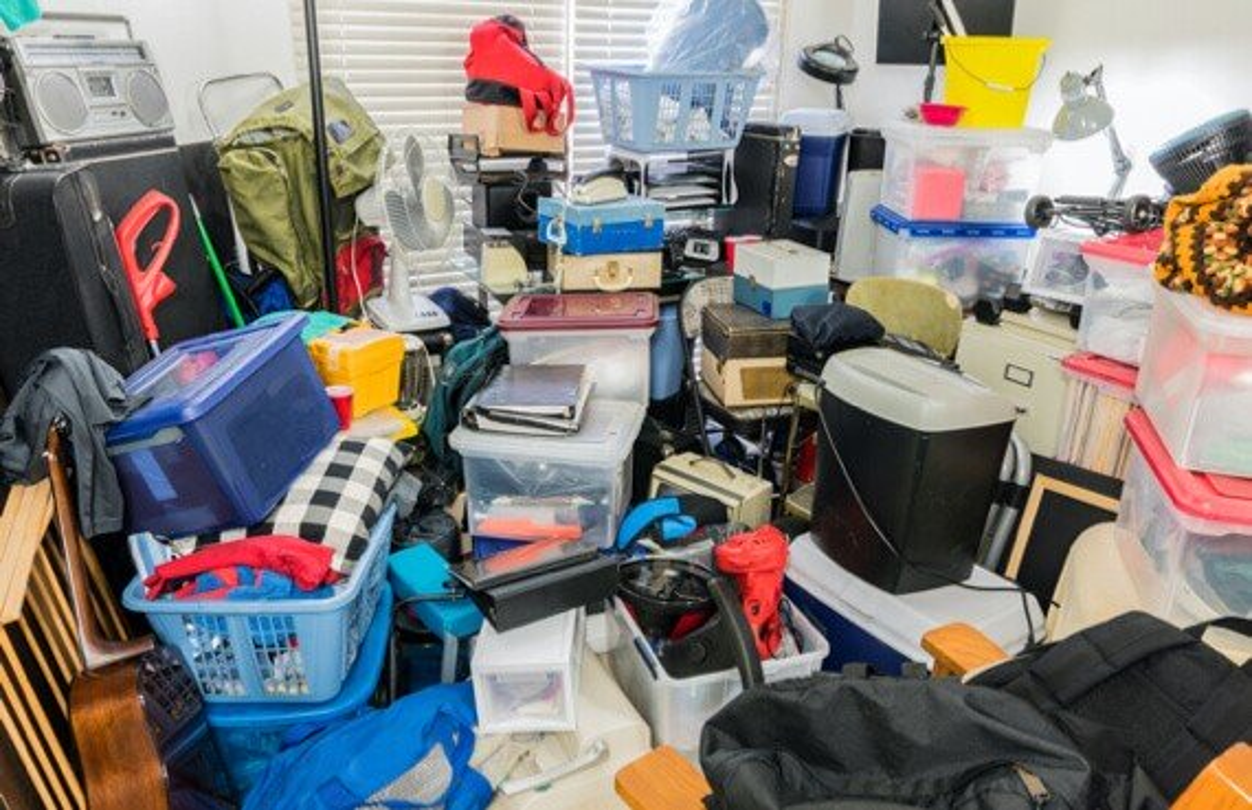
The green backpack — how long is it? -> 0.65 m
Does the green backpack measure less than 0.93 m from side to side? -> Yep
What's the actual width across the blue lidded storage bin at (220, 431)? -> 0.50 m
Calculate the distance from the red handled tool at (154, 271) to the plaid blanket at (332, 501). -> 0.75 m
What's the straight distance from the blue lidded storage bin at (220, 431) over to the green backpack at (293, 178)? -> 1.16 m
